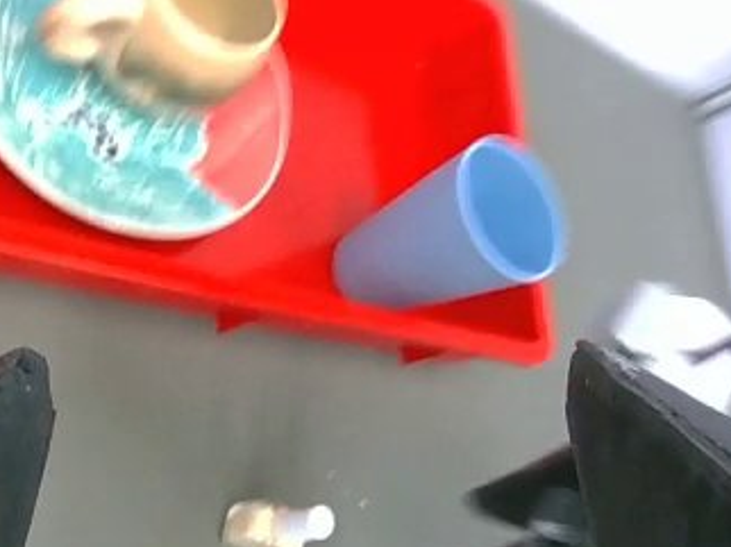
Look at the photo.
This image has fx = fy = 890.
Input: Along the approach direction, how far is the smooth blue cup located at x=452, y=239 past the fingertips?
Output: 246mm.
Input: Along the approach direction, how far is the tan glazed mug located at x=185, y=48 past the fingertips?
Output: 290mm.
Input: You're trying to reach the tan glazed mug located at x=185, y=48. Move left or right?
Output: Left.
Input: Quick one: lateral offset from the jaws to the smooth blue cup located at x=452, y=239?
Output: Right by 82mm.
